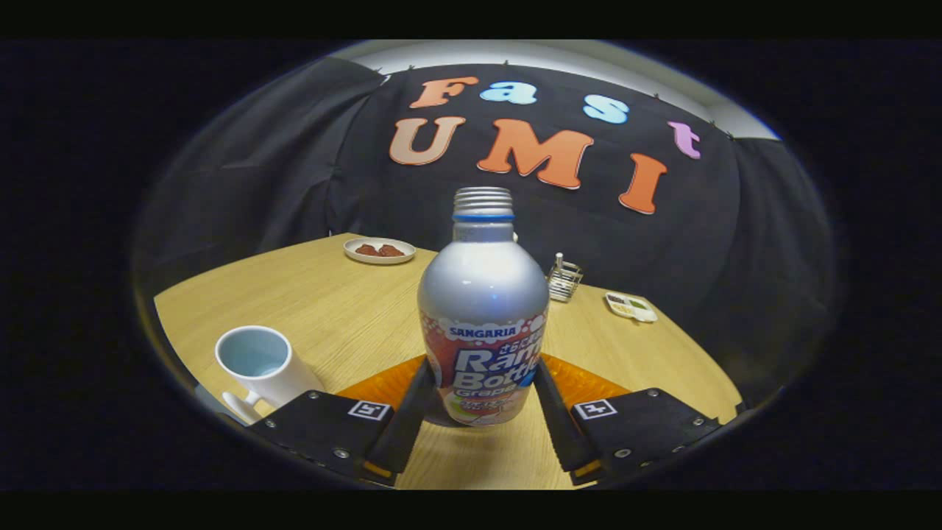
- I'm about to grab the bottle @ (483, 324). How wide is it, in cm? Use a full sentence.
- For the bottle @ (483, 324), the width is 6.0 cm.
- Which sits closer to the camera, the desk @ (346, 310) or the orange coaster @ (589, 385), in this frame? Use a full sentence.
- Comparing the desk @ (346, 310) with the orange coaster @ (589, 385), the nearer to the camera is the orange coaster.
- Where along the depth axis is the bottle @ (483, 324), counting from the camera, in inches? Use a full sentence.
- In this image, the depth of the bottle @ (483, 324) is roughly 3.7 in.
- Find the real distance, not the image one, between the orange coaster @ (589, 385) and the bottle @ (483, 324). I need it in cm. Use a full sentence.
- Between the orange coaster @ (589, 385) and the bottle @ (483, 324), the distance is 6.8 cm.
